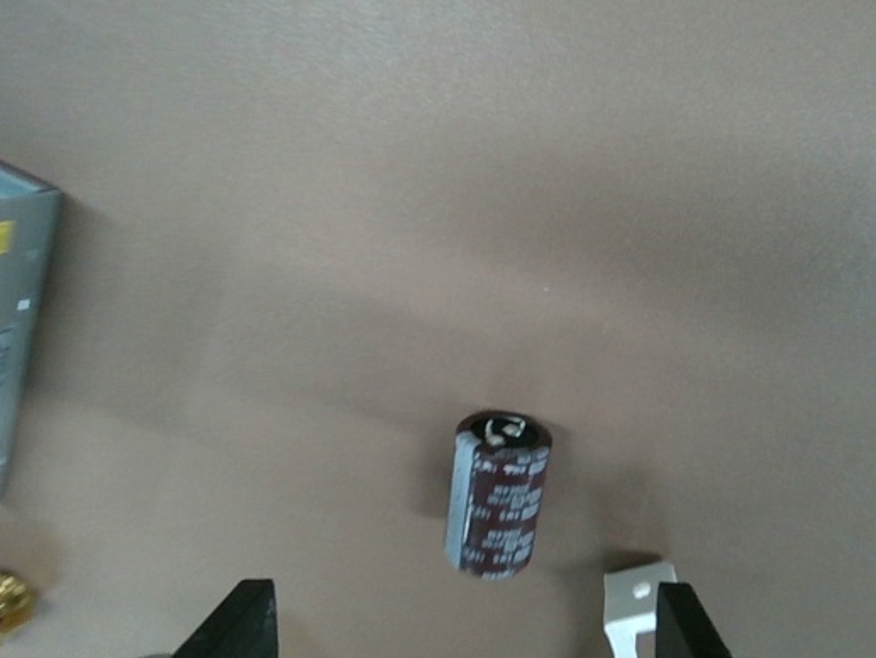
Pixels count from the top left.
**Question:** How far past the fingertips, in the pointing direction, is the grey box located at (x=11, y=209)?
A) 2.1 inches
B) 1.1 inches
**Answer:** B

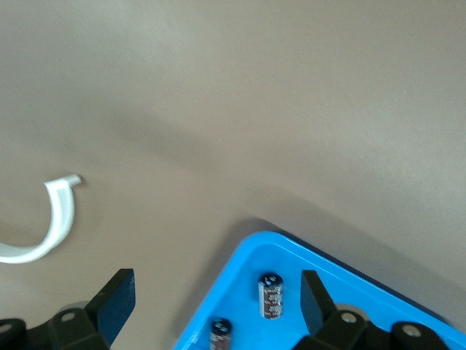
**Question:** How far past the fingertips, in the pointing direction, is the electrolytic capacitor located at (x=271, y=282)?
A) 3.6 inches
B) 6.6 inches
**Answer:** B

